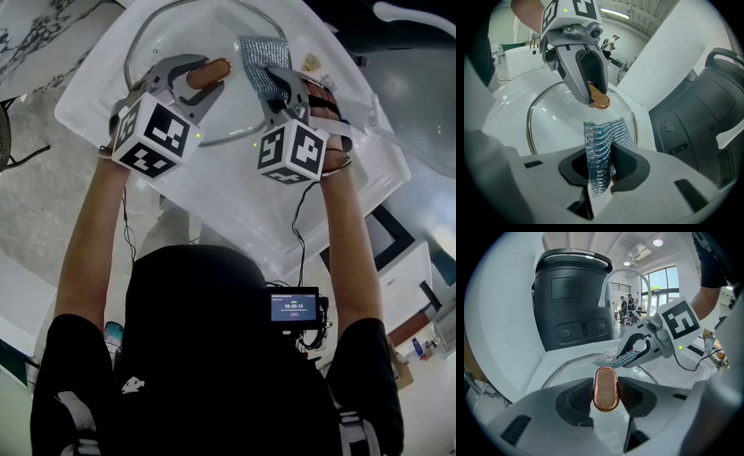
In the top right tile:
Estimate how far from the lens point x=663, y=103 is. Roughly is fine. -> Roughly 344 mm from the viewpoint.
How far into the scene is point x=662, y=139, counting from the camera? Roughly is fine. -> The depth is 245 mm.
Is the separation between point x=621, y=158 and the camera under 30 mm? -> no
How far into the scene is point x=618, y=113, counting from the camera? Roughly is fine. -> 238 mm from the camera.
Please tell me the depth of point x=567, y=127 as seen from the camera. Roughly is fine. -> 162 mm, roughly.
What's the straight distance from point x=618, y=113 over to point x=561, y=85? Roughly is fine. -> The distance is about 229 mm.
